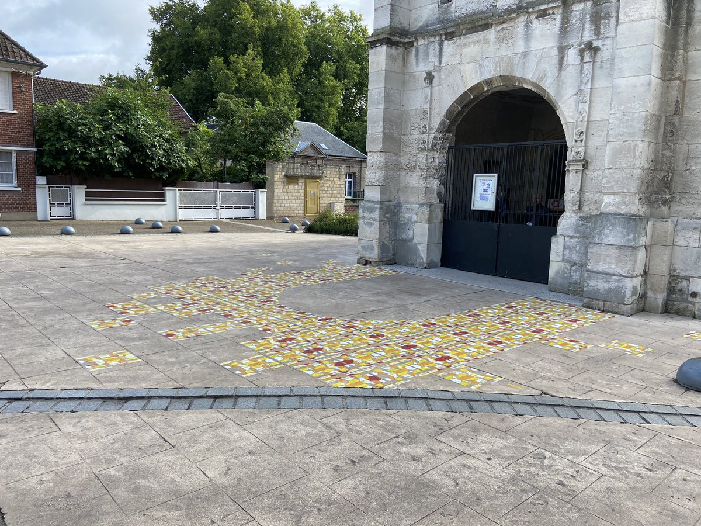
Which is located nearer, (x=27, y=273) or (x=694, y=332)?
(x=694, y=332)

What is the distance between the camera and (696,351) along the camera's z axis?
6082 millimetres

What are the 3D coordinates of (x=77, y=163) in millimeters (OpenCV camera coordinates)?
(-10849, -3965, 21125)

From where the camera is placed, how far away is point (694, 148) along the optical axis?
24.8 feet

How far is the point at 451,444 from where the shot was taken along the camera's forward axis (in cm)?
368

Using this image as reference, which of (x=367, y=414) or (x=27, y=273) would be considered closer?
(x=367, y=414)

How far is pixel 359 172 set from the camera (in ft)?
125

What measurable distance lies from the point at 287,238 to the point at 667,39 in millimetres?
12500

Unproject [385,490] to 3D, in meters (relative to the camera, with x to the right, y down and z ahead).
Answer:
(0.20, 1.32, 3.08)

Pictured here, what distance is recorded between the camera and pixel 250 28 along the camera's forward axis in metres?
38.9

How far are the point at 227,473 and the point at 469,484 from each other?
1460 millimetres

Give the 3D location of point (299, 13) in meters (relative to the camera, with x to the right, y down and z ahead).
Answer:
(-4.59, -22.38, 47.66)

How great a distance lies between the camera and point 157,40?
41.1 meters

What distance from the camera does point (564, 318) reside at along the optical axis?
7449 mm

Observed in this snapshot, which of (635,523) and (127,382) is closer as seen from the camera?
(635,523)

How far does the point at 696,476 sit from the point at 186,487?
3151 mm

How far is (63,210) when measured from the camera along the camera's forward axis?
2164cm

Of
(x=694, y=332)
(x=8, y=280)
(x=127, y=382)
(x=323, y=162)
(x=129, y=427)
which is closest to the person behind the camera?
(x=129, y=427)

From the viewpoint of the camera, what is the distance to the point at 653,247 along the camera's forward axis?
7.91 m

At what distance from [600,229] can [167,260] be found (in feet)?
28.3

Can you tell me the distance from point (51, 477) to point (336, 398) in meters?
2.07

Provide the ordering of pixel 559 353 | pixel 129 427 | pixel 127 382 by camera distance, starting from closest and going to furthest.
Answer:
pixel 129 427
pixel 127 382
pixel 559 353

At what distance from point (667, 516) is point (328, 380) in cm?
270
